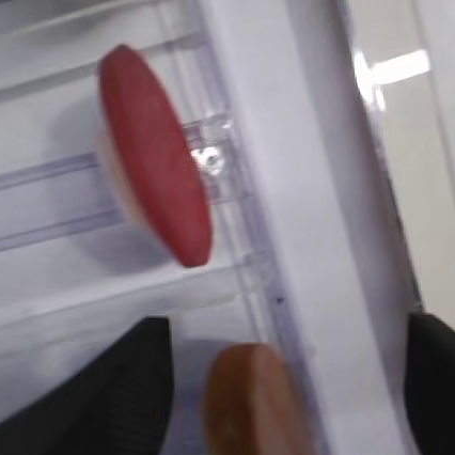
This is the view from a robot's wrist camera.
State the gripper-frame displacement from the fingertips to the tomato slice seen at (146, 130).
Roughly 4.7cm left, 3.8cm up and 7.4cm forward.
